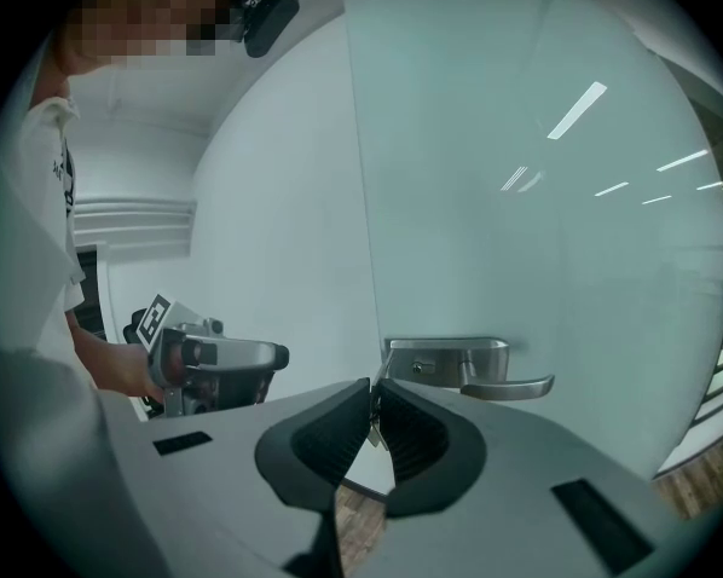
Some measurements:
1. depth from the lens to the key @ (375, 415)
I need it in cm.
9.9
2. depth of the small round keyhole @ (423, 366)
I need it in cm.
24.4
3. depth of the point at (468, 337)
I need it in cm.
22.4
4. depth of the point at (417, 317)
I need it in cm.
25.1
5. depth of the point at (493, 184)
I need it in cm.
18.7
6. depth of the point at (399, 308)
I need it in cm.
26.0
